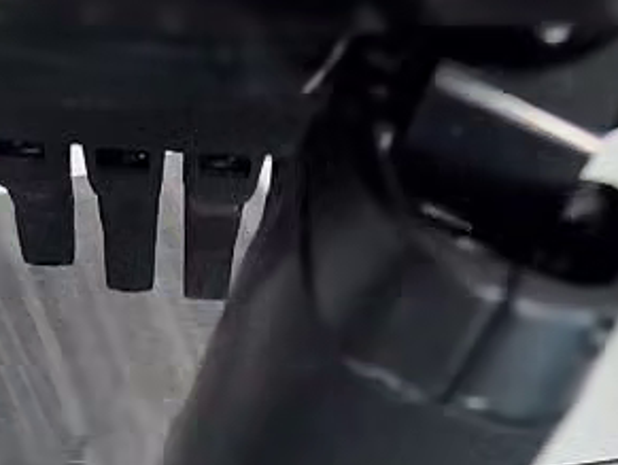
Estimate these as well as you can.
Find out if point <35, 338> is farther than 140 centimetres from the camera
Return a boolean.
False
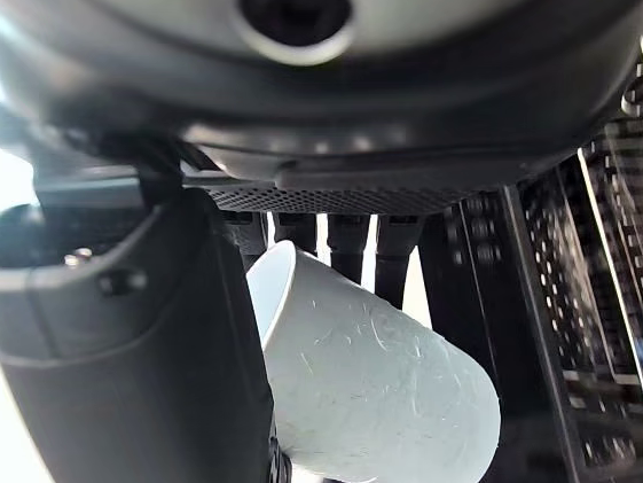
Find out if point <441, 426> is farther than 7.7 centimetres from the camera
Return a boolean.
True
